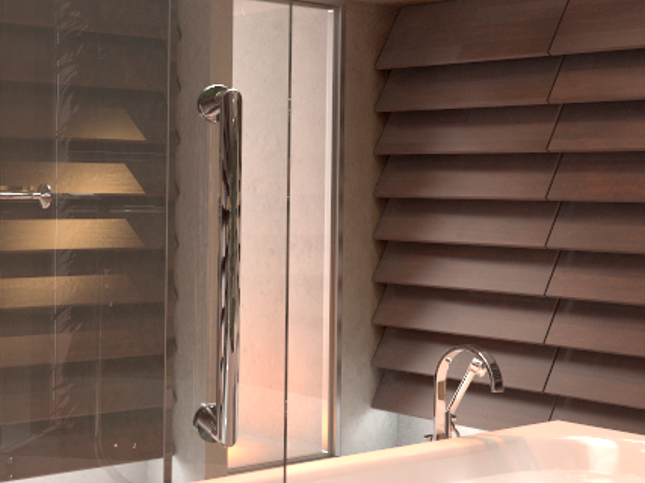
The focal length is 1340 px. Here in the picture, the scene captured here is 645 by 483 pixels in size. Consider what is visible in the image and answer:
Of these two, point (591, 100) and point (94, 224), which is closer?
point (94, 224)

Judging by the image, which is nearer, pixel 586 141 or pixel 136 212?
pixel 136 212

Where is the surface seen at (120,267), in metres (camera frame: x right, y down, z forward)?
(-0.23, 0.03, 1.53)

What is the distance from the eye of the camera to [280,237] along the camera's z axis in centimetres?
158

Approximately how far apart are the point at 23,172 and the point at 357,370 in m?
4.53

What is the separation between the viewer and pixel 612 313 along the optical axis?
5.09 metres

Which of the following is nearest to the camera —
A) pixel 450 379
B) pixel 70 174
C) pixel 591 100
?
pixel 70 174

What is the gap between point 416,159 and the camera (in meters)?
5.88

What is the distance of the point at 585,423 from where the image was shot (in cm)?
517

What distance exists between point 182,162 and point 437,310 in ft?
14.0

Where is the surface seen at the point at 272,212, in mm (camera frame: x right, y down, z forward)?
(-59, -35, 1575)

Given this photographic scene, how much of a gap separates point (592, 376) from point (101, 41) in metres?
3.91

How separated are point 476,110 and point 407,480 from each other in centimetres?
254

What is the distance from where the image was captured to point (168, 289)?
1544 millimetres

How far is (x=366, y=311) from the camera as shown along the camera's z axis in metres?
5.97

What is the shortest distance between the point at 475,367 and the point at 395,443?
8.27 feet

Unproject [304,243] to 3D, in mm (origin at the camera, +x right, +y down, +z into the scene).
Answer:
(-78, 9, 5753)

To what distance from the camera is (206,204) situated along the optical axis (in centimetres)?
155

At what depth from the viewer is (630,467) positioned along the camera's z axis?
3.63 metres

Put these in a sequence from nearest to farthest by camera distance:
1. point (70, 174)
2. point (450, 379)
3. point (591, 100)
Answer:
point (70, 174) < point (591, 100) < point (450, 379)

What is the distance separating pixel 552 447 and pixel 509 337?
1702 mm

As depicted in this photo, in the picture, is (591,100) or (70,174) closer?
(70,174)

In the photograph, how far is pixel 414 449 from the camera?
3494 mm
